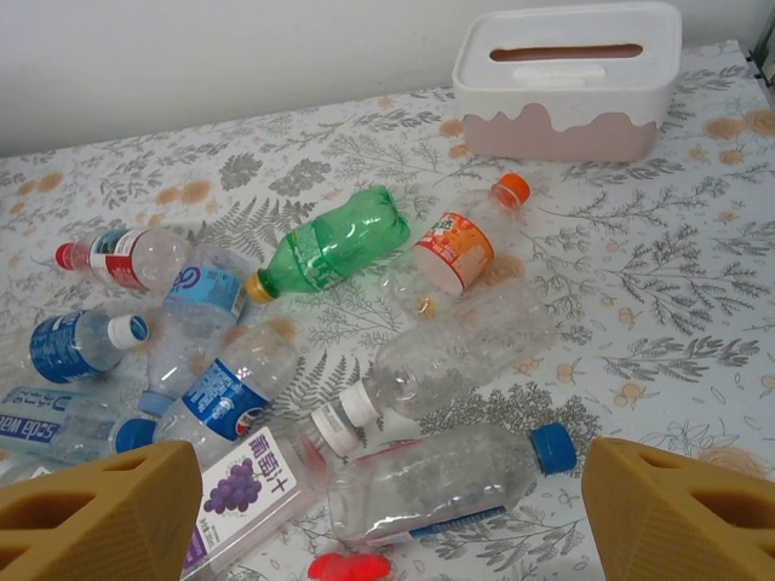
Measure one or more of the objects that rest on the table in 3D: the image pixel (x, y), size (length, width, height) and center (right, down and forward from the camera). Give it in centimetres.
1. clear plastic bottle: [449, 479]; [16.1, 5.5, 4.9]; [4.3, 13.0, 32.0] cm
2. clear plastic bottle: [437, 362]; [16.1, 5.5, 5.4]; [4.3, 5.4, 36.4] cm
3. green plastic bottle: [325, 251]; [15.5, 4.8, 6.2]; [-5.6, -2.8, 43.9] cm

